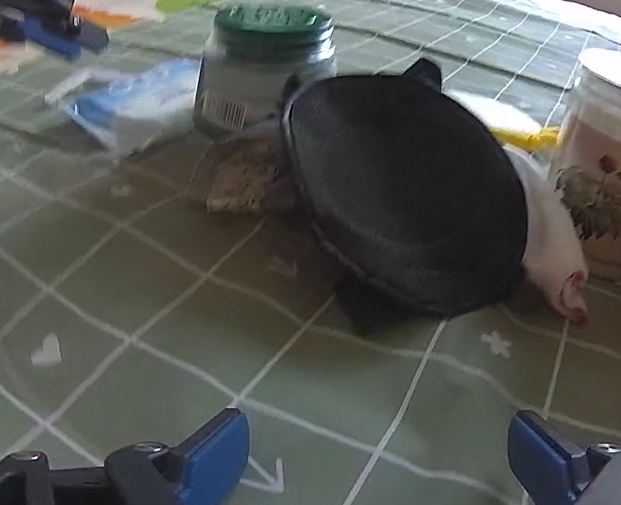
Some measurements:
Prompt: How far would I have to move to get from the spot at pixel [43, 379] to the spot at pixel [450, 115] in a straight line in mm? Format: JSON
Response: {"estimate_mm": 208}

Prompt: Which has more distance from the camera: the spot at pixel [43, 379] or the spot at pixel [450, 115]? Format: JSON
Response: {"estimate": "spot at pixel [450, 115]"}

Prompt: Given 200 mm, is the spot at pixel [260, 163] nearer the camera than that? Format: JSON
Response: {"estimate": false}

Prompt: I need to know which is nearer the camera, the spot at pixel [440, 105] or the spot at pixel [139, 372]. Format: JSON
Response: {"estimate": "spot at pixel [139, 372]"}

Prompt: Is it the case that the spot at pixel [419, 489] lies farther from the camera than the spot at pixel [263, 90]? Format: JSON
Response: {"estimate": false}

